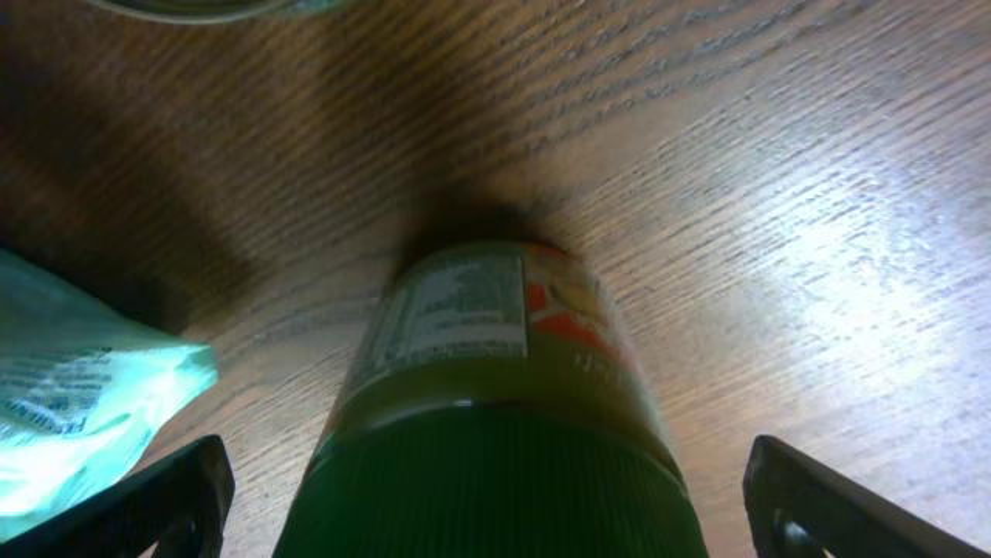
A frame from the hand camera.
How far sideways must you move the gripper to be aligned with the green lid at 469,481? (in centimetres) 0.2 cm left
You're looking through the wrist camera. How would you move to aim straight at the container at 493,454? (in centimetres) 0.1 cm right, then 2.6 cm up
